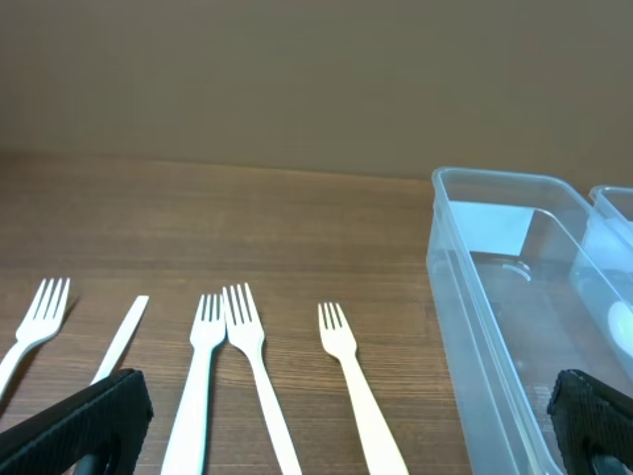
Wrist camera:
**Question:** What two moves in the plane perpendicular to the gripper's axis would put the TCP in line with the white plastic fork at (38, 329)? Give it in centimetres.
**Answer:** Move the gripper 24.0 cm left and 13.2 cm down.

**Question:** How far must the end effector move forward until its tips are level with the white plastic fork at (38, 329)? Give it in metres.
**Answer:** 0.188 m.

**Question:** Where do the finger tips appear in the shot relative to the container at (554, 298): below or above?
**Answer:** In the shot, the finger tips are below the container at (554, 298).

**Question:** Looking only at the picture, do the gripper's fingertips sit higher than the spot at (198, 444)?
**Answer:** Yes.

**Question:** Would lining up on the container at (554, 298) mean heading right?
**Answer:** yes

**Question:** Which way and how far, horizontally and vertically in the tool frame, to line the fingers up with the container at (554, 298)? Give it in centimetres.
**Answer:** Aligning the claw with the container at (554, 298) in gripper coordinates takes 19.4 cm right and 16.1 cm down.

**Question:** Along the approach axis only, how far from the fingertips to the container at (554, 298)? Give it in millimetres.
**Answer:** 274 mm in the pointing direction.

